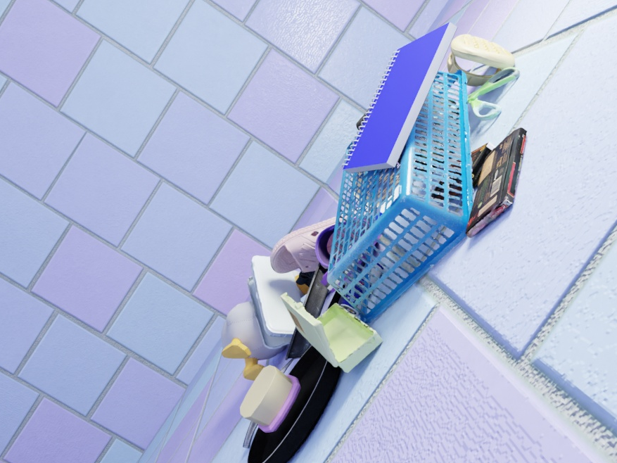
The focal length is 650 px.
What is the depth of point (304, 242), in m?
1.25
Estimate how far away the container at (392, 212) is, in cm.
96.4
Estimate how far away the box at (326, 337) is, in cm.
90.1
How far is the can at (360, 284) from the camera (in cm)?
103.5
